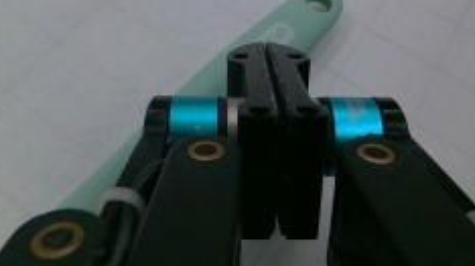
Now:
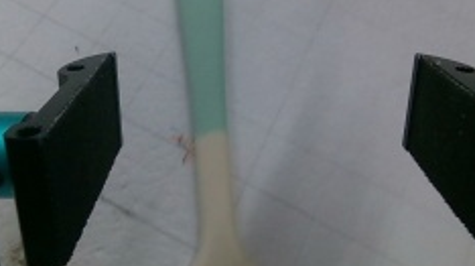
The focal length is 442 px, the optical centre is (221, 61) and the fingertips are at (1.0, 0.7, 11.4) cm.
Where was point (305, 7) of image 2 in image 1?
[72, 0]
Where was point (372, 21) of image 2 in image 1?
[149, 26]
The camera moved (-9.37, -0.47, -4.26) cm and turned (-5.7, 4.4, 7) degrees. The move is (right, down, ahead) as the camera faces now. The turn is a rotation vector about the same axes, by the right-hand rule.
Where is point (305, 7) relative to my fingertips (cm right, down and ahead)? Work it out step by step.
Match in image 1: (72, 0)
Lens distortion: small
Corrected for the turn = (72, 0) rotated by (5.7, -4.4, -7) degrees = (21, -26)
Disparity in x = 21 - 305 = -284 px
Pixels from centre = 21 - 221 = -200 px
Depth = (focal length · move right - pixels from centre · move ahead) / disparity = (442 · (-9.37) - (-200) · (-4.26)) / (-284) = (-4141.54 - 852) / (-284) = -4993.54 / (-284) = 17.6 cm
Right of the camera = (x - centre x) · depth / focal length = (305 - 221) · 17.6 / 442 = 3.3 cm
Down from the camera = (y - centre y) · depth / focal length = (7 - 61) · 17.6 / 442 = -2.2 cm
Offset = (right, down, depth) - fingertips = (3.3, -2.2, 17.6) - (1.0, 0.7, 11.4) = (2.3, -2.9, 6.2) cm
Would the fingertips close on that exact spot? no
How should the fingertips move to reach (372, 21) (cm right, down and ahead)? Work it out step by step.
Match in image 1: (149, 26)
Lens distortion: small
Corrected for the turn = (149, 26) rotated by (5.7, -4.4, -7) degrees = (106, -8)
Disparity in x = 106 - 372 = -266 px
Pixels from centre = 106 - 221 = -115 px
Depth = (focal length · move right - pixels from centre · move ahead) / disparity = (442 · (-9.37) - (-115) · (-4.26)) / (-266) = (-4141.54 - 489.9) / (-266) = -4631.44 / (-266) = 17.4 cm
Right of the camera = (x - centre x) · depth / focal length = (372 - 221) · 17.4 / 442 = 5.9 cm
Down from the camera = (y - centre y) · depth / focal length = (21 - 61) · 17.4 / 442 = -1.6 cm
Offset = (right, down, depth) - fingertips = (5.9, -1.6, 17.4) - (1.0, 0.7, 11.4) = (4.9, -2.3, 6.0) cm
Would the fingertips close on that exact spot? no
